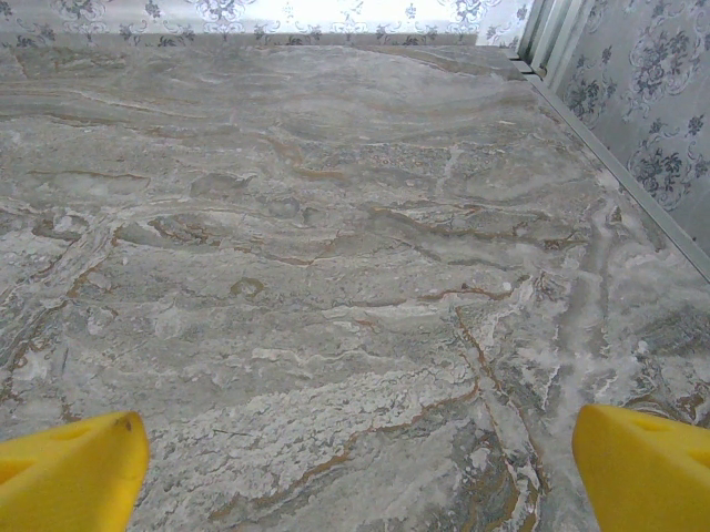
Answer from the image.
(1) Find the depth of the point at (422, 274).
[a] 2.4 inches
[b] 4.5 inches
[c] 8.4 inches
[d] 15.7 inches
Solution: [c]
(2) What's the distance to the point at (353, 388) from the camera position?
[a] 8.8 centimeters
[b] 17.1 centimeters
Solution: [b]
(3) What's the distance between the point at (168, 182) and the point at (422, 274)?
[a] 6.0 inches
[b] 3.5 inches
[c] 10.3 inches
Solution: [a]
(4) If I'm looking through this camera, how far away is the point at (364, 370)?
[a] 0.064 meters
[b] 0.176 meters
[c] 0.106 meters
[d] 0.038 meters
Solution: [b]
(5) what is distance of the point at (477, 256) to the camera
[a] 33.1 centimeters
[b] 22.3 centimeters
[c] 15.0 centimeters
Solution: [b]
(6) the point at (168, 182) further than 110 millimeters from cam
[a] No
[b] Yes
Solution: [b]
